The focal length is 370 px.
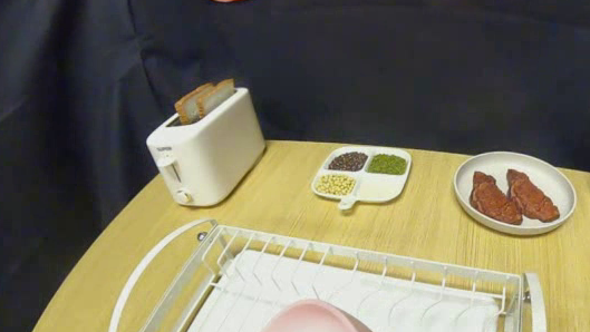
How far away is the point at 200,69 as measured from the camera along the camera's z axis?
0.911 meters

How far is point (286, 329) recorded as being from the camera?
209mm

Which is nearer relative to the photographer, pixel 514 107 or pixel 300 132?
pixel 514 107

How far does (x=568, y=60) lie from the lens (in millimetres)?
465

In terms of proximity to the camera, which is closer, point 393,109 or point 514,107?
point 514,107

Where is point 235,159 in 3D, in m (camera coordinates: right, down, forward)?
(-0.105, -0.015, 0.648)

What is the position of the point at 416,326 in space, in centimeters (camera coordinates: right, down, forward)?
(12.0, 19.0, 32.6)

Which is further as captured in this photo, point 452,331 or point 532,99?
point 532,99

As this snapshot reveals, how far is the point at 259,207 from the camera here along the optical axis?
23.47 inches

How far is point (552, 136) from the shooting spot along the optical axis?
0.551m

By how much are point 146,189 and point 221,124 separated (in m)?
0.284

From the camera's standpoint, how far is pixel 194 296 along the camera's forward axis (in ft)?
1.469

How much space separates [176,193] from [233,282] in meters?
0.233

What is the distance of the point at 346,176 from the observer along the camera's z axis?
60.4 cm

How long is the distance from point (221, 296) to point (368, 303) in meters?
0.192

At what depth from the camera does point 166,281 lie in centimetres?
49.5

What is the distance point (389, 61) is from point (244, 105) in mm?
276
